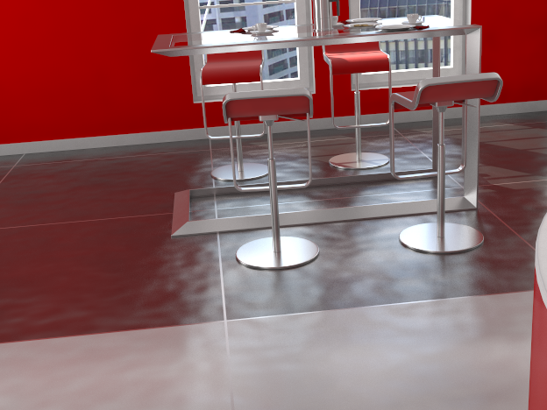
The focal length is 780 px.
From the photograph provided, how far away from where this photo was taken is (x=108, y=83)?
20.4ft

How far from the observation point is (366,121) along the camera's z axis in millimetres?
6486

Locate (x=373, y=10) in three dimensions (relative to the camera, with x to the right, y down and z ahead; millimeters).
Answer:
(820, -1587, 6356)

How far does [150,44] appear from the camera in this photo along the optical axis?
20.2 feet

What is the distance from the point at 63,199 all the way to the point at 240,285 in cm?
194

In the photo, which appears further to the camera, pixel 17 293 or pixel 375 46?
pixel 375 46

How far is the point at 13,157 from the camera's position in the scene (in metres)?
6.20

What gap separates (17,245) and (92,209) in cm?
63

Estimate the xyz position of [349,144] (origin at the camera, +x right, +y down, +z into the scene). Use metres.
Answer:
(0.58, -0.46, 5.90)

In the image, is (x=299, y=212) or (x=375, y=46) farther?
(x=375, y=46)

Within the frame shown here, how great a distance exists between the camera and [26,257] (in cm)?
405

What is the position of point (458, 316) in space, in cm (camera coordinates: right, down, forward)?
(74, 45, 311)

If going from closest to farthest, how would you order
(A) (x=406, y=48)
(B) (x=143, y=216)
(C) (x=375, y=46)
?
(B) (x=143, y=216) → (C) (x=375, y=46) → (A) (x=406, y=48)

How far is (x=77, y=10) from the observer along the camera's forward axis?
6010 millimetres

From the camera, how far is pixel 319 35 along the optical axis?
13.3ft

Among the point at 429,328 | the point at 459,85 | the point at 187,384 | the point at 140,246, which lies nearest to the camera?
the point at 187,384

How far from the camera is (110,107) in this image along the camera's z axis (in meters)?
6.26

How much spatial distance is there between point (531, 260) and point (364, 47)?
89.9 inches

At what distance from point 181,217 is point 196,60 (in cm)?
230

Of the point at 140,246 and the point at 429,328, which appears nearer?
the point at 429,328

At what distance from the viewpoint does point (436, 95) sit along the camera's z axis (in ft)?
11.5

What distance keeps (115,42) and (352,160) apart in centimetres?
216

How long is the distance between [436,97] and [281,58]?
9.99 ft
